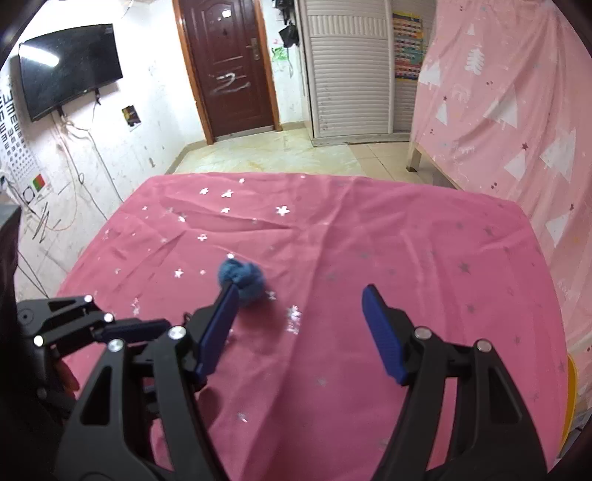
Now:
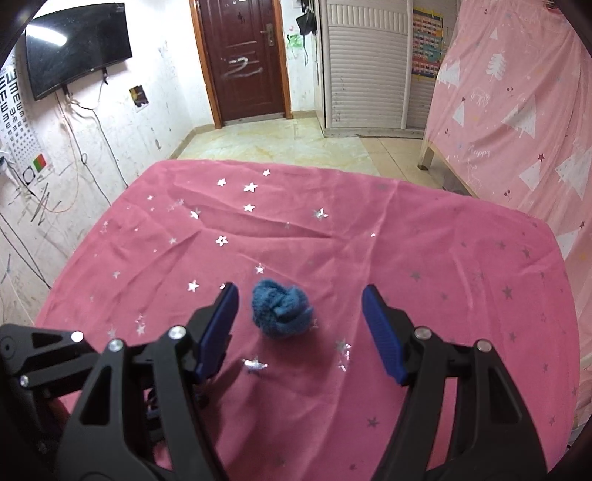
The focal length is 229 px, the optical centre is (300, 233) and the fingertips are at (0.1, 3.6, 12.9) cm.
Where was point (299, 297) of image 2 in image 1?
[252, 269]
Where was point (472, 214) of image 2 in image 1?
[428, 199]
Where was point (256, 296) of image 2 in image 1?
[220, 269]
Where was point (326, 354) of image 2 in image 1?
[278, 319]
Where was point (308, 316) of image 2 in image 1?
[260, 286]
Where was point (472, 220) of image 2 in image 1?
[428, 205]
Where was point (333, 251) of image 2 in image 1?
[291, 238]
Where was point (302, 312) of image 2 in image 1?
[254, 281]
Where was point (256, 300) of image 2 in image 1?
[220, 272]
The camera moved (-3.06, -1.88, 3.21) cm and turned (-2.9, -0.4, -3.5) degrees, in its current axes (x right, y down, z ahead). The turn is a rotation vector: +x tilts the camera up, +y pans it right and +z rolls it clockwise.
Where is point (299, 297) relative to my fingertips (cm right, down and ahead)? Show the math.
In image 1: (252, 269)
Lens distortion: small
Corrected for the turn = (252, 269) rotated by (2.9, 0.4, 3.5) degrees = (252, 254)
Parallax in x = 252 − 299 = -47 px
Pixels from centre = 252 − 300 = -48 px
Depth = (focal length × move right − pixels from centre × move ahead) ÷ parallax = (229 × (-3.06) − (-48) × 3.21) ÷ (-47) = (-700.74 − (-154.08)) ÷ (-47) = -546.66 ÷ (-47) = 11.6 cm
Right of the camera = (x − centre x) × depth ÷ focal length = (299 − 300) × 11.6 ÷ 229 = -0.1 cm
Down from the camera = (y − centre y) × depth ÷ focal length = (297 − 233) × 11.6 ÷ 229 = 3.2 cm
Offset = (right, down, depth) − fingertips = (-0.1, 3.2, 11.6) − (0.1, 3.6, 12.9) = (-0.2, -0.4, -1.3) cm
Is that point where the fingertips would close? yes
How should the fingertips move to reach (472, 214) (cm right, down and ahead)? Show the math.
In image 1: (428, 199)
Lens distortion: too large to triangulate
Depth by eye ≈ 17.8 cm
Right of the camera ≈ 17.0 cm
Down from the camera ≈ -2.0 cm
Offset = (right, down, depth) − fingertips = (17.0, -2.0, 17.8) − (0.1, 3.6, 12.9) = (16.9, -5.6, 4.9) cm
Is that point where the fingertips would close? no
